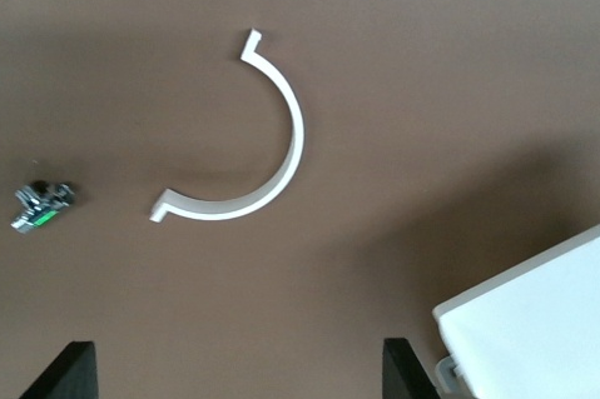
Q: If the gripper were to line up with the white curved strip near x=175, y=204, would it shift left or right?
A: For the white curved strip near x=175, y=204, it's left.
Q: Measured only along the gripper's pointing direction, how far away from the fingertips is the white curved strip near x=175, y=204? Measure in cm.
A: Roughly 28 cm.
